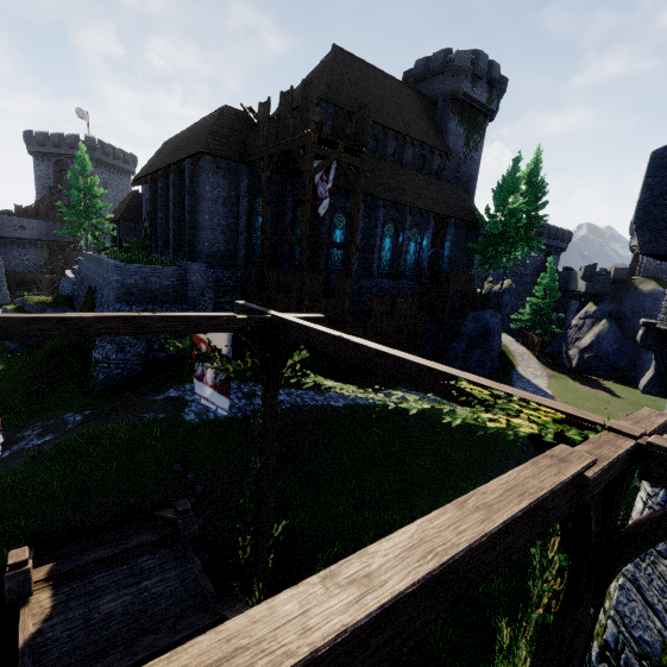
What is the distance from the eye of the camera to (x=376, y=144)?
31798 millimetres

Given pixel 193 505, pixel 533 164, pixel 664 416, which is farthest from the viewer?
pixel 533 164

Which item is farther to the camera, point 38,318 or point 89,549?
point 89,549

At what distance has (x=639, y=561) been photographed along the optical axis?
285 inches

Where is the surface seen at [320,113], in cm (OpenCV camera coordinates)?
(-87, -1565, 2800)

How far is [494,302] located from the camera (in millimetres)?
37880

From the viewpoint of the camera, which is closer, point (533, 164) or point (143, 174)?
point (143, 174)

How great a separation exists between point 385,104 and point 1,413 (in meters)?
33.4

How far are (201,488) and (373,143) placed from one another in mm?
29296

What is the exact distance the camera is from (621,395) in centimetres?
3280

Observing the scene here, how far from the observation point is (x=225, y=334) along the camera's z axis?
7885 mm

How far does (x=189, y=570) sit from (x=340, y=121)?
20.2m

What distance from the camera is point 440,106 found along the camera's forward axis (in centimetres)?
3679

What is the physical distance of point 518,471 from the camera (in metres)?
2.33

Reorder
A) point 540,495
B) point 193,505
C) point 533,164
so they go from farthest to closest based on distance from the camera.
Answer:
point 533,164, point 193,505, point 540,495

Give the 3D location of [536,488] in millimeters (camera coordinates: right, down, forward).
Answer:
(1189, 902, 2156)

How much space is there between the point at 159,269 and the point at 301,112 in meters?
10.2

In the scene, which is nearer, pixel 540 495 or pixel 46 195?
pixel 540 495

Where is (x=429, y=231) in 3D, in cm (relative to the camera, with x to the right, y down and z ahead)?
(824, -861, 3259)

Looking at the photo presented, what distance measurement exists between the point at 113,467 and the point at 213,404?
6048mm

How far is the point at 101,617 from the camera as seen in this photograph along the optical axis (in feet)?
21.8

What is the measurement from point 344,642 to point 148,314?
20.3 ft

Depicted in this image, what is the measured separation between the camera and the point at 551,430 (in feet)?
9.78
